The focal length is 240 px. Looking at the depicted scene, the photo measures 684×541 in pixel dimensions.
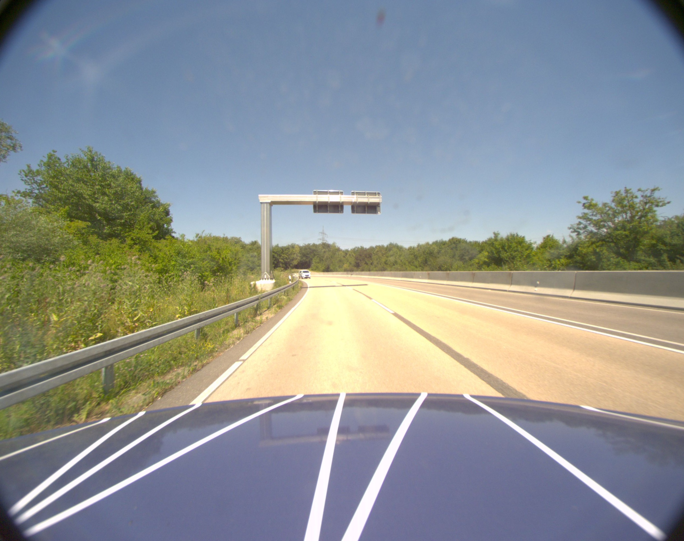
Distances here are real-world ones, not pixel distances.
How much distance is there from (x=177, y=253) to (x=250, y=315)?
12502mm

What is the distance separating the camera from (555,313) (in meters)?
7.82

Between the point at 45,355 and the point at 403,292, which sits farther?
the point at 403,292

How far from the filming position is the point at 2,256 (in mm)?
8694

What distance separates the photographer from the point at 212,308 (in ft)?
29.6

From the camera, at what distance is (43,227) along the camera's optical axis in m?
11.0

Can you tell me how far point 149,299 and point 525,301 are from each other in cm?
1414

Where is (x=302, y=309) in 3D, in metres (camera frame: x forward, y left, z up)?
(10.64, 1.83, -1.63)

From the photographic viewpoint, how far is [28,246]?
9549 millimetres

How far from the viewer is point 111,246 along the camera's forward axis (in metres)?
14.4

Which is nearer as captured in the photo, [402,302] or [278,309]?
[278,309]

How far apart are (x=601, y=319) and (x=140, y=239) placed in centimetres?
2550

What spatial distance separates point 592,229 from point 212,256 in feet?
95.8

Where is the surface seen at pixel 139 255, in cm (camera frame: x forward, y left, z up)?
(1547, 1315, 115)

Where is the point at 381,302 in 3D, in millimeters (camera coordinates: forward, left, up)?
(12138, -1936, -1462)

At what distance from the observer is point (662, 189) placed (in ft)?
48.4

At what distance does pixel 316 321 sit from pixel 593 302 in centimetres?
1069

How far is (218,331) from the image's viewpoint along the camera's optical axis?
6.76 meters

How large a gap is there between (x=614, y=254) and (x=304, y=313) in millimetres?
21263

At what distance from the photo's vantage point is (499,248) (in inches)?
1028

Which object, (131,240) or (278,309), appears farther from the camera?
(131,240)

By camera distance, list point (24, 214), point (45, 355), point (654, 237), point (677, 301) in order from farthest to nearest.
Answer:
point (654, 237), point (24, 214), point (677, 301), point (45, 355)

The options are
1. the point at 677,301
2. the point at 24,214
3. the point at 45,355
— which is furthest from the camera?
the point at 24,214
